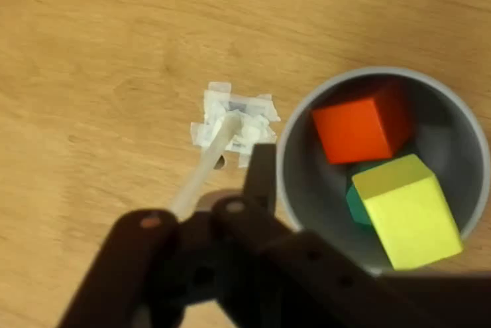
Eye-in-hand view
Q1. What's the red block at pixel 354,135's width? A rough figure will do.
A1. I'd say 3 centimetres.

Q2. Determine the distance from the red block at pixel 354,135 to the yellow block at pixel 414,223. A rough figure will do.
A2. About 5 centimetres.

